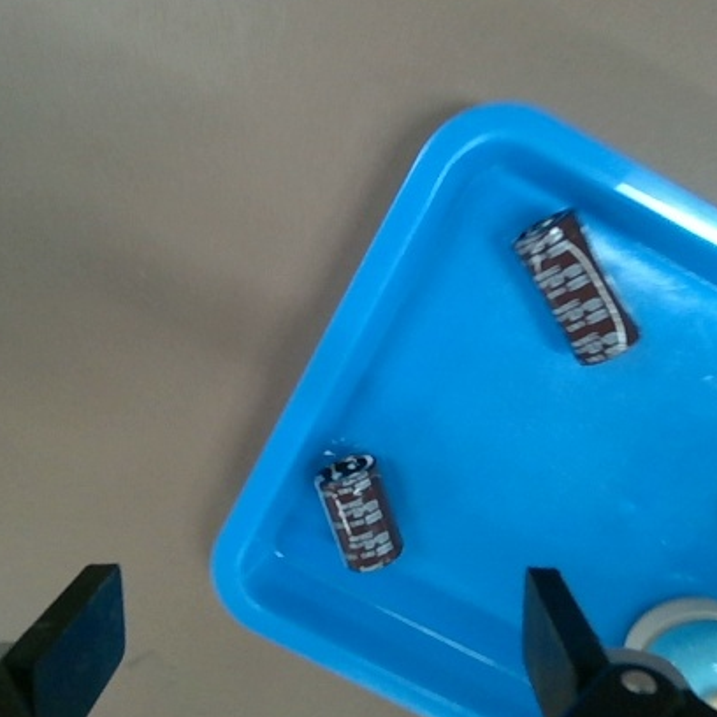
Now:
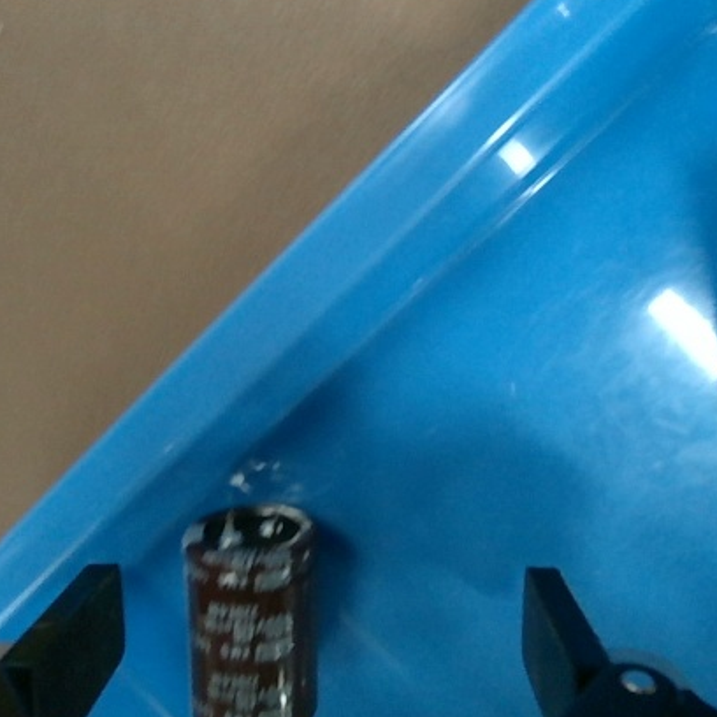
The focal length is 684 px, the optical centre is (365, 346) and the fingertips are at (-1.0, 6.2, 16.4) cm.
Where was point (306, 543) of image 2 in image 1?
[372, 466]
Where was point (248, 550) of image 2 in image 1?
[347, 476]
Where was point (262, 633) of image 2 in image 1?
[366, 510]
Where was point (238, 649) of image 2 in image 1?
[358, 521]
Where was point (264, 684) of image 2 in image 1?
[375, 534]
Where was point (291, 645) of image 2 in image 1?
[380, 513]
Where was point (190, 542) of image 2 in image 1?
[319, 482]
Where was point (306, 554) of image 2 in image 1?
[373, 471]
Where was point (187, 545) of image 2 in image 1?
[318, 484]
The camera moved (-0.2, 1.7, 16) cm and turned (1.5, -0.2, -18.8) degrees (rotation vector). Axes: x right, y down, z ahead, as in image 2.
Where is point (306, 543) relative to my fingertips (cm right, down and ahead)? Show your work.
In image 1: (372, 466)
Lens distortion: small
Without the rotation = (372, 466) rotated by (-1.5, 0.2, 18.8) degrees = (332, 480)
Parallax in y = 480 − 543 = -63 px
Pixels from centre = 480 − 346 = 134 px
Depth = (focal length × move down − pixels from centre × move ahead) ÷ parallax = (684 × 1.7 − 134 × 16) ÷ (-63) = (1162.8 − 2144) ÷ (-63) = -981.2 ÷ (-63) = 15.6 cm
Right of the camera = (x − centre x) × depth ÷ focal length = (306 − 365) × 15.6 ÷ 684 = -1.3 cm
Down from the camera = (y − centre y) × depth ÷ focal length = (543 − 346) × 15.6 ÷ 684 = 4.5 cm
Offset = (right, down, depth) − fingertips = (-1.3, 4.5, 15.6) − (-1.0, 6.2, 16.4) = (-0.3, -1.7, -0.8) cm
Between the fingers? maybe
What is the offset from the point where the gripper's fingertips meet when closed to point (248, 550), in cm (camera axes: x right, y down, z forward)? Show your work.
In image 1: (347, 476)
Lens distortion: small
Without the rotation = (347, 476) rotated by (-1.5, 0.2, 18.8) degrees = (305, 482)
Parallax in y = 482 − 550 = -68 px
Pixels from centre = 482 − 346 = 136 px
Depth = (focal length × move down − pixels from centre × move ahead) ÷ parallax = (684 × 1.7 − 136 × 16) ÷ (-68) = (1162.8 − 2176) ÷ (-68) = -1013.2 ÷ (-68) = 14.9 cm
Right of the camera = (x − centre x) × depth ÷ focal length = (248 − 365) × 14.9 ÷ 684 = -2.5 cm
Down from the camera = (y − centre y) × depth ÷ focal length = (550 − 346) × 14.9 ÷ 684 = 4.4 cm
Offset = (right, down, depth) − fingertips = (-2.5, 4.4, 14.9) − (-1.0, 6.2, 16.4) = (-1.5, -1.8, -1.5) cm
Between the fingers? no
